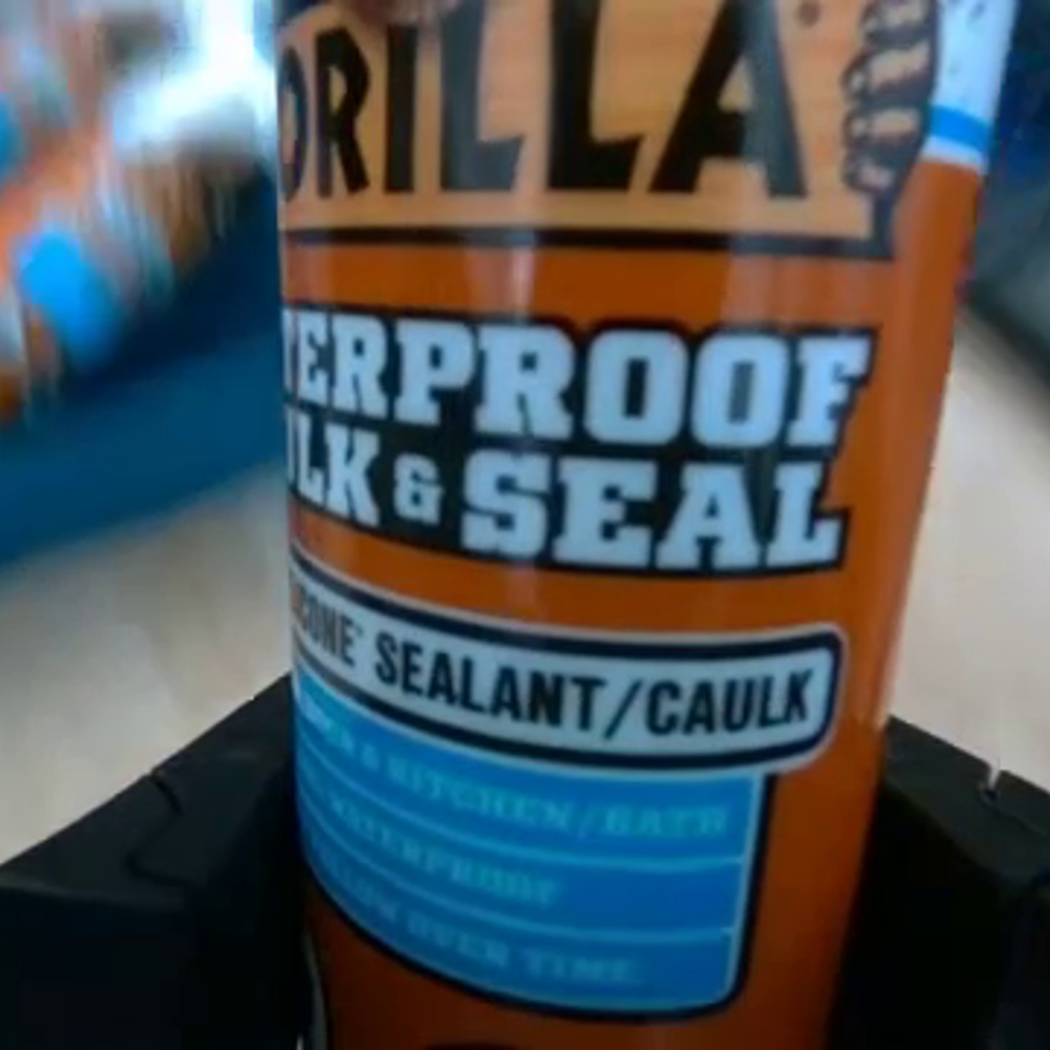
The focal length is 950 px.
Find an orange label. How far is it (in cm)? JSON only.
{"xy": [576, 497], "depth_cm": 5.3}
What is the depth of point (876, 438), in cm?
5.5
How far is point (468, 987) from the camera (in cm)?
6.2
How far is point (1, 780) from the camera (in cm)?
24.6
